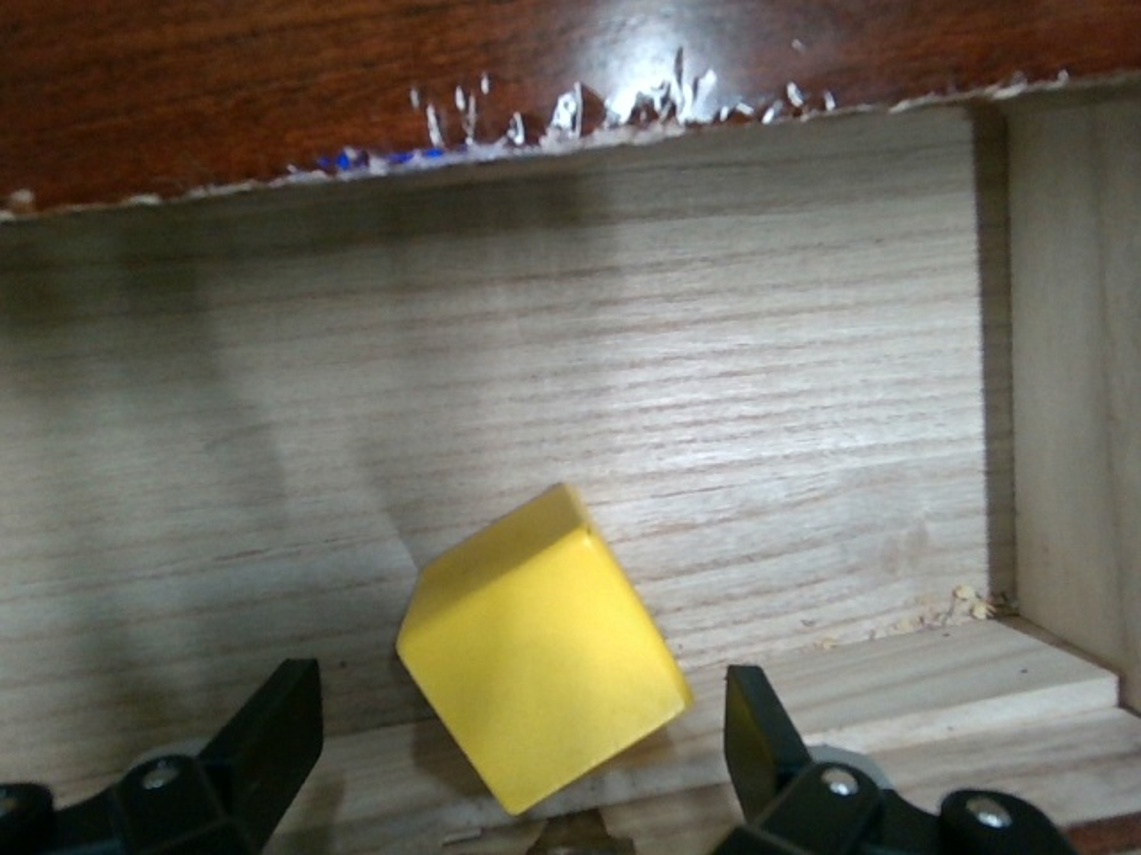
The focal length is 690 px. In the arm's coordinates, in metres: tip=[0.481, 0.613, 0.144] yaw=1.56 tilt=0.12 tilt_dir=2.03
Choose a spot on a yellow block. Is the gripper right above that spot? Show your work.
Yellow block: pixel (541, 645)
Where the gripper would land: (529, 681)
Offset right in the image ~ 0.002 m
Offset up in the image ~ 0.015 m
Image right, in the arm's axes = (cos(yaw), sin(yaw)) = (cos(1.56), sin(1.56)) = (0.011, 1.000)
Image up, in the arm's axes = (-sin(yaw), cos(yaw)) = (-1.000, 0.011)
Move = offset right * image right + offset up * image up = 0.002 * (0.011, 1.000) + 0.015 * (-1.000, 0.011) = (-0.015, 0.002) m
Goal = tip + move = (0.481, 0.613) + (-0.015, 0.002) = (0.466, 0.615) m
Distance to move = sqrt((-0.015)**2 + 0.002**2) = 0.015 m
Lined up (within 0.02 m)? 0.015 < 0.02, so yes
